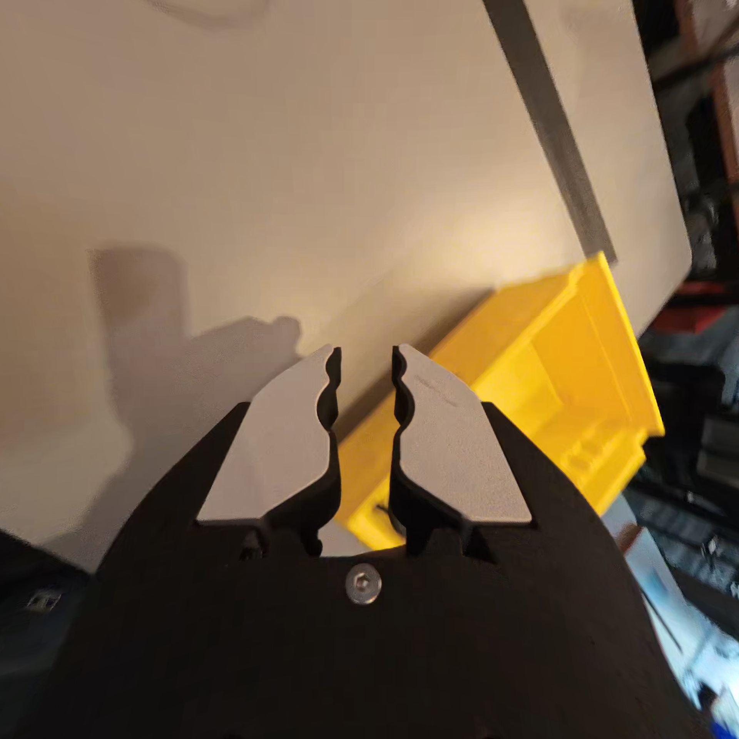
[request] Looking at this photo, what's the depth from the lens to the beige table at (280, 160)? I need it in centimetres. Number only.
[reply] 24.2
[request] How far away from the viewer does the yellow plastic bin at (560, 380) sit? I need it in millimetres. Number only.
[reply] 376
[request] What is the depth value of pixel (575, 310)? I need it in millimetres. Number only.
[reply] 293
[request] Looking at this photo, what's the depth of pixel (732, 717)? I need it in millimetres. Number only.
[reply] 2281
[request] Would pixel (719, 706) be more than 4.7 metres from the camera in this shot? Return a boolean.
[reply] false
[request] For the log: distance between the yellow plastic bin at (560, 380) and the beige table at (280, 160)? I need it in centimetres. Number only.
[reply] 37.4
